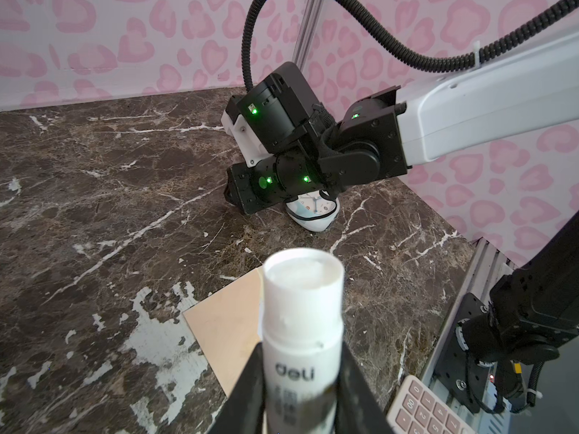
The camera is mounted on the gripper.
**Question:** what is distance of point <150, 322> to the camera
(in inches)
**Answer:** 11.6 inches.

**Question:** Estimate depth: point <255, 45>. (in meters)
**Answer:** 0.664 meters.

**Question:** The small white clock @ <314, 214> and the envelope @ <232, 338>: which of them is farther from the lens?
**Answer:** The small white clock.

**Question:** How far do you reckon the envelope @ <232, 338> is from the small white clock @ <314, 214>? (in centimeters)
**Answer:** 22.0 centimeters.

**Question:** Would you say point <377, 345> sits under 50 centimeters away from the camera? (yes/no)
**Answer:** Yes.

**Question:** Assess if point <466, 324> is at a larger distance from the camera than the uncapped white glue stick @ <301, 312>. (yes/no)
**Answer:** Yes.

